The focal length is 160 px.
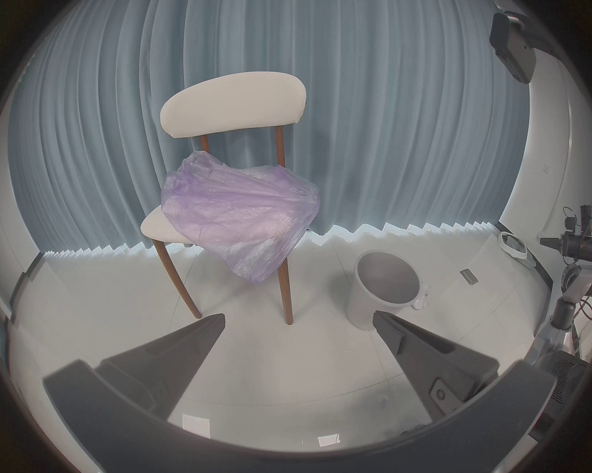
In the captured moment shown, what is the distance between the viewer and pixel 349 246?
0.909 metres

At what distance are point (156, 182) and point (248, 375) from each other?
3.058 feet

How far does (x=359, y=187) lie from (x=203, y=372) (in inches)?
41.24

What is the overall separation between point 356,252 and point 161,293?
1.062 meters

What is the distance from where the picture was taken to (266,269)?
0.265 m

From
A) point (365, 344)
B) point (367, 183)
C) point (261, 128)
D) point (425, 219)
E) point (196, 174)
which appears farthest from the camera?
point (425, 219)

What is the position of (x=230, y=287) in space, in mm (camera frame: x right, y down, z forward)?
(-298, 233, 684)

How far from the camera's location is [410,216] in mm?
944

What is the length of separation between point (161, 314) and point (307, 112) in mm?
1083

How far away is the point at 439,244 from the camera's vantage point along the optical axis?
2.993 ft

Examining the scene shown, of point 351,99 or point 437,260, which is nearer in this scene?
point 351,99

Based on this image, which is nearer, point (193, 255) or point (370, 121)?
point (370, 121)

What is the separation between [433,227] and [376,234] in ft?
1.989

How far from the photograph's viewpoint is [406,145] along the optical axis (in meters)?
0.651

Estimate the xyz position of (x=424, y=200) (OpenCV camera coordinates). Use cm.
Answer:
(86.9, -24.5, 88.4)

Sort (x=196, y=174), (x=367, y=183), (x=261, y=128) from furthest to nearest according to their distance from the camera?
1. (x=367, y=183)
2. (x=261, y=128)
3. (x=196, y=174)

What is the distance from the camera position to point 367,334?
0.512 m

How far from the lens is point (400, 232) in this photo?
3.326ft

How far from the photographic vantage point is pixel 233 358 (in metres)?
0.445

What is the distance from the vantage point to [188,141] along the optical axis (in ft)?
1.818

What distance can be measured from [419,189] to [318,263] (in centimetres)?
78.5

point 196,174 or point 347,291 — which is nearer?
point 196,174

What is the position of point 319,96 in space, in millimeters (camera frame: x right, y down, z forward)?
(99, -583, 524)
